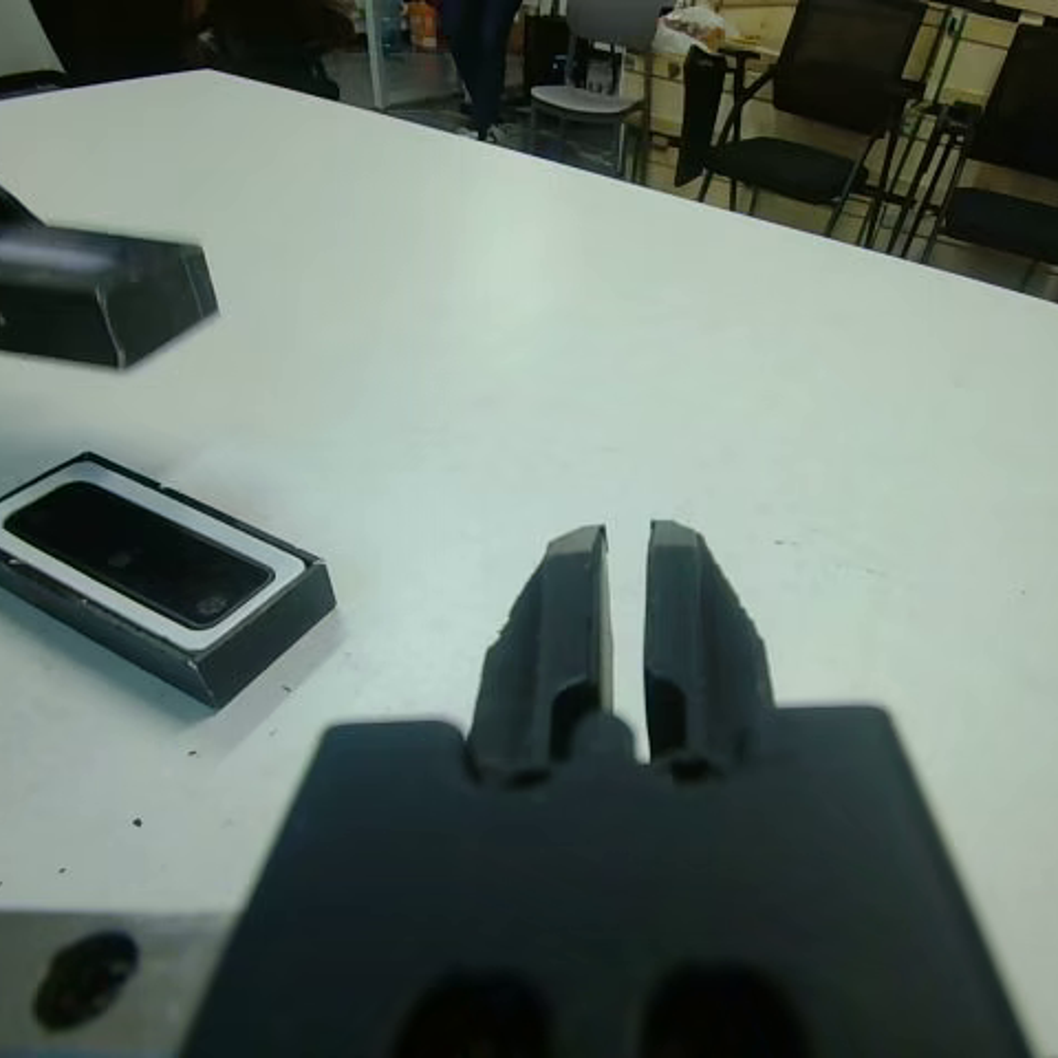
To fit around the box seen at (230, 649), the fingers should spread 2.1 in.
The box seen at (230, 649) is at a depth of 7.3 in.
